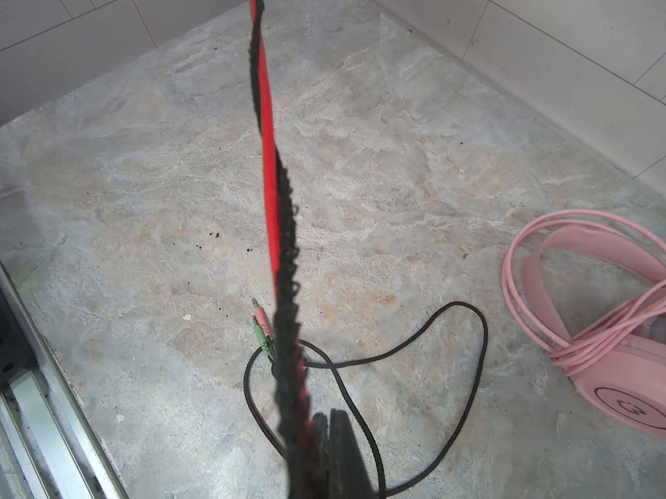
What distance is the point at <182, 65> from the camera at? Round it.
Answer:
49 centimetres.
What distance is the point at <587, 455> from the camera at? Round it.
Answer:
28 centimetres.
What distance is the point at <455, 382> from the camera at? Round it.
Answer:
30 centimetres.
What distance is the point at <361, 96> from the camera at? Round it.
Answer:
48 centimetres.
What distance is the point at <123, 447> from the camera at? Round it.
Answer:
27 centimetres.
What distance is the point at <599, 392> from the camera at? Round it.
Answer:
27 centimetres.
